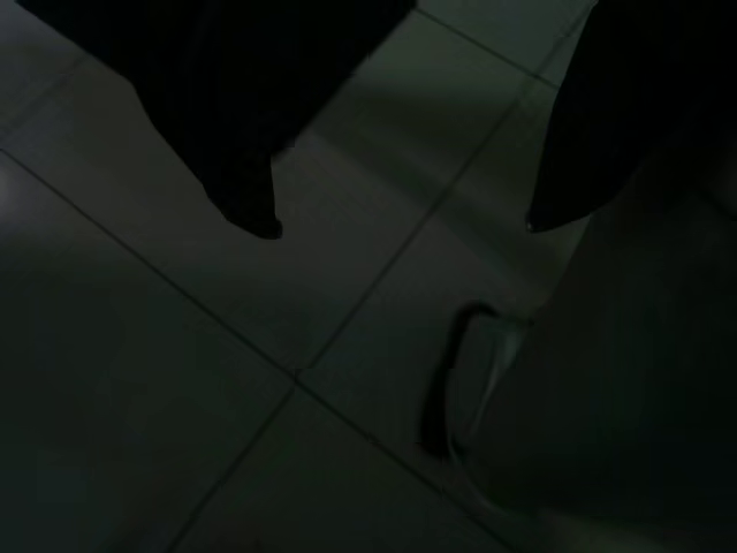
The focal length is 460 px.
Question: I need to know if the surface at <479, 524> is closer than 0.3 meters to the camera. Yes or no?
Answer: no

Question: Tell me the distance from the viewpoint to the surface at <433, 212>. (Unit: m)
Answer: approximately 0.573 meters

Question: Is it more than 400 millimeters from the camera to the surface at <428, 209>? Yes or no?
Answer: yes

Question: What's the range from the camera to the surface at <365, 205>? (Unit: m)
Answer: approximately 0.574 meters

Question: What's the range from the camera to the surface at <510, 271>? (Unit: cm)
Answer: approximately 55.8 centimeters

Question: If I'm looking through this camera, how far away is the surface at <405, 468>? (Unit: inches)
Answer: approximately 19.7 inches

